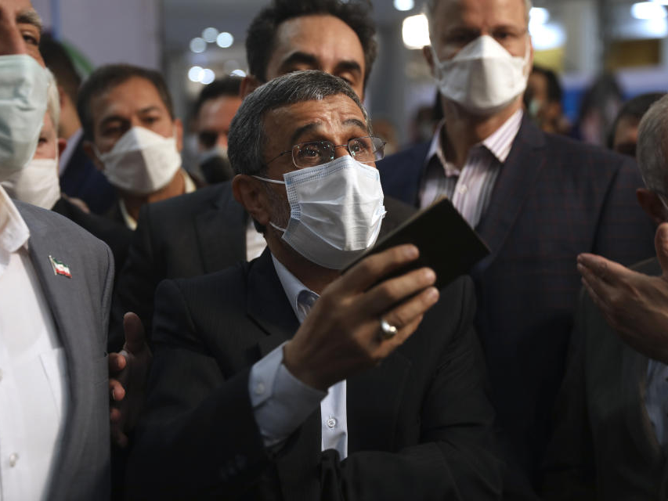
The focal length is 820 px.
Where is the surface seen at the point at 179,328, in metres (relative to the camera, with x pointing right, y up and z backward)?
(-0.38, -0.19, -2.03)

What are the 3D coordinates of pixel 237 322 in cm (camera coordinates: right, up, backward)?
(-24, -18, -204)

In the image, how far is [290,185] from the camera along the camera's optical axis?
209cm

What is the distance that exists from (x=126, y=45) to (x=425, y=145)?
2.99 meters

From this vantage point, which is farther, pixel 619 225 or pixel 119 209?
pixel 119 209

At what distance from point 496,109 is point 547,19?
49.1 ft

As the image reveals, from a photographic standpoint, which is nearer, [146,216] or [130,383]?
[130,383]

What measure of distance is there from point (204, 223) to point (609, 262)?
1.34 m

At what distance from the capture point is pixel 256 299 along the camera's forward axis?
209 cm

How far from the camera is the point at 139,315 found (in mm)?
2652

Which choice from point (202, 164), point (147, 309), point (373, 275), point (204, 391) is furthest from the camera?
point (202, 164)

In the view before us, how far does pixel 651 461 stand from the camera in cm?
223

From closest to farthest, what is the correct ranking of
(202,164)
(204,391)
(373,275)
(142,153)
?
(373,275) < (204,391) < (142,153) < (202,164)

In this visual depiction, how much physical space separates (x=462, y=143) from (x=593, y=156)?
510 mm

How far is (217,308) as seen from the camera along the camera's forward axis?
2.05 m

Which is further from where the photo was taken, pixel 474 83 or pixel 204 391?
pixel 474 83

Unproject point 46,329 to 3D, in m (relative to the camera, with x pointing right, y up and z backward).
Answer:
(-0.65, -0.18, -1.82)

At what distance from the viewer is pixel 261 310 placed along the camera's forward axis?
2.07 meters

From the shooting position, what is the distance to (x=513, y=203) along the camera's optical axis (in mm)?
2929

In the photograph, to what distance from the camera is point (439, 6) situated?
3.22 metres

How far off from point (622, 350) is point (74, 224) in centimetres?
160

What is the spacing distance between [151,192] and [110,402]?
6.42 ft

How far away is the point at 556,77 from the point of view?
5.87 metres
